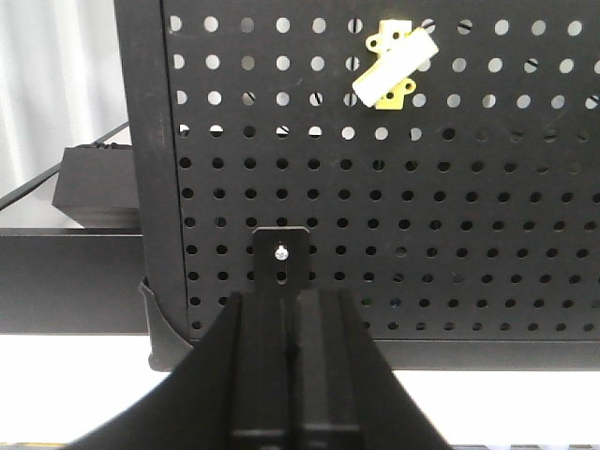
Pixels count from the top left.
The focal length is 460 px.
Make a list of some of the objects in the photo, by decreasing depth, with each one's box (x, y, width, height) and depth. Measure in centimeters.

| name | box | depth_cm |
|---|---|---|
| black metal bracket | [139, 278, 53, 93] | 26.4 |
| black perforated metal panel | [163, 0, 437, 341] | 23.4 |
| yellow plastic part | [366, 20, 50, 90] | 19.5 |
| cream rectangular block | [352, 28, 87, 79] | 19.0 |
| black metal bracket | [68, 228, 382, 222] | 8.1 |

